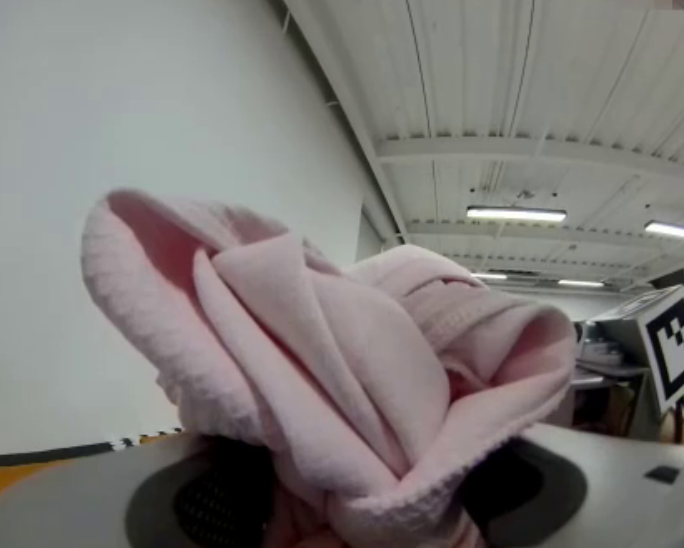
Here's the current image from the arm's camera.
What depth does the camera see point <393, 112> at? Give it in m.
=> Looks like 2.29 meters.
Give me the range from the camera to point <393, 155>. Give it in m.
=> I'd estimate 2.61 meters.
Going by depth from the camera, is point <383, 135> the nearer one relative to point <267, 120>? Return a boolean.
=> false
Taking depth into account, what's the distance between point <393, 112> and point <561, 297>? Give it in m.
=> 4.73 meters
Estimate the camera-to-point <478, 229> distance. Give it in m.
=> Roughly 3.76 meters from the viewpoint.
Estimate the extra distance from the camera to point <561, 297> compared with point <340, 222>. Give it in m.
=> Roughly 1.76 meters.
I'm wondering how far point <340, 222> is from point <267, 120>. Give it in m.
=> Looks like 1.13 meters.
